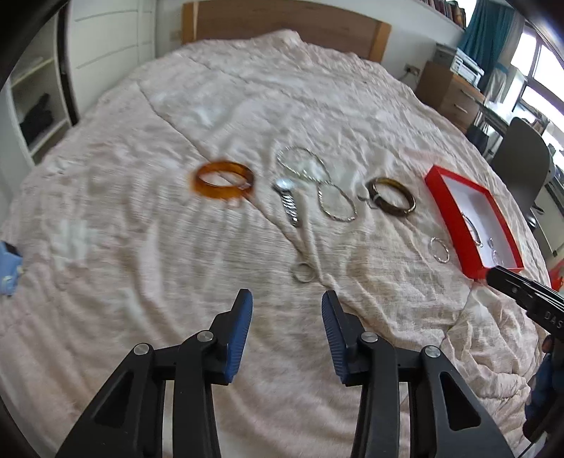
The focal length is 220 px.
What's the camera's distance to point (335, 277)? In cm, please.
The depth is 20.3 cm.
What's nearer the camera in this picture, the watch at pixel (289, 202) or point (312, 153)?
The watch at pixel (289, 202) sits closer.
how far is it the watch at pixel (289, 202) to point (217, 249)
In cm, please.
About 9.7 cm, straight-line.
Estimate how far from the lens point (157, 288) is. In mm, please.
174 mm from the camera.
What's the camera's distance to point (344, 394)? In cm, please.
14.9 cm.
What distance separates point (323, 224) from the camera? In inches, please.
Roughly 9.1 in.
